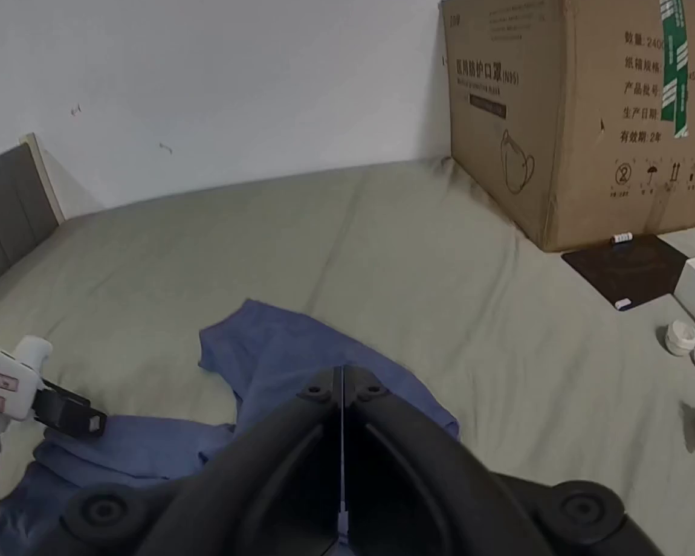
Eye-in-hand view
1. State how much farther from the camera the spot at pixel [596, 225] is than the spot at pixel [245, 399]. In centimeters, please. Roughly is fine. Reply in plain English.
Relative to the camera, the spot at pixel [596, 225] is deeper than the spot at pixel [245, 399] by 15 centimeters.
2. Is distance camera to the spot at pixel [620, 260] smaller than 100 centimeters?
yep
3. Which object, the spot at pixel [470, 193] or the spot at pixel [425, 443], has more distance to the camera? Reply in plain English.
From the camera's viewpoint, the farther of the spot at pixel [470, 193] and the spot at pixel [425, 443] is the spot at pixel [470, 193].
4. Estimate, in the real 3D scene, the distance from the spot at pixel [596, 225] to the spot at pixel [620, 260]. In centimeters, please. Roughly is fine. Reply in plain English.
The actual distance between the spot at pixel [596, 225] and the spot at pixel [620, 260] is close to 8 centimeters.
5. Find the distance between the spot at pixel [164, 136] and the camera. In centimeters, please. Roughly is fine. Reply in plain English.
Seen from the camera, the spot at pixel [164, 136] lies at a depth of 95 centimeters.
